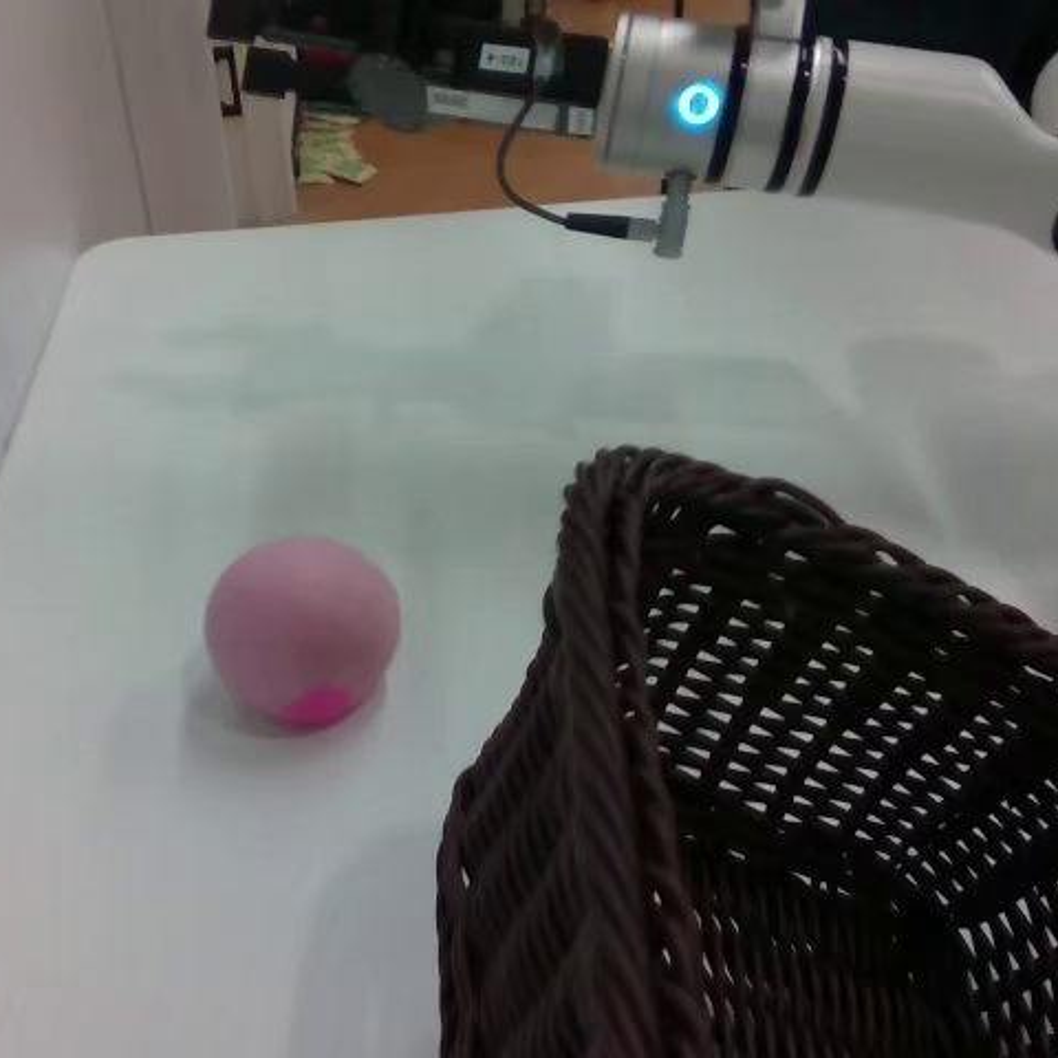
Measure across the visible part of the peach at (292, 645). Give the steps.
Real size ≈ 6.4 cm
Edges: (258, 713), (342, 546)
Size in pixels = √((342 - 258)² + (713 - 546)²) = 187 px
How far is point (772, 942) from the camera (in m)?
0.37
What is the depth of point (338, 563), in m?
0.42
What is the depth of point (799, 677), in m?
0.36
